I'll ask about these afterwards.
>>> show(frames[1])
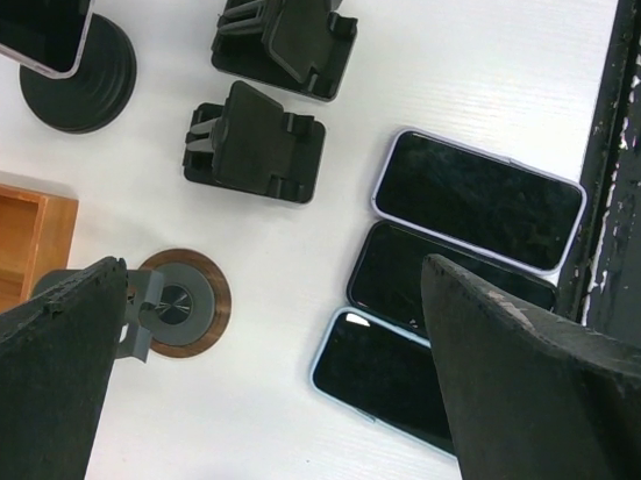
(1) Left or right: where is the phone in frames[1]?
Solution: right
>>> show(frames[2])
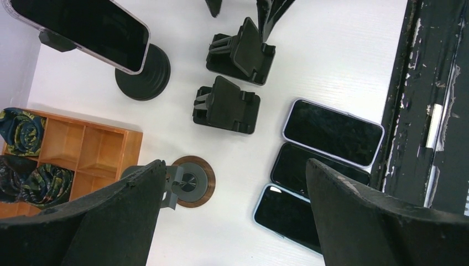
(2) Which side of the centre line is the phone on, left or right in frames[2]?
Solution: right
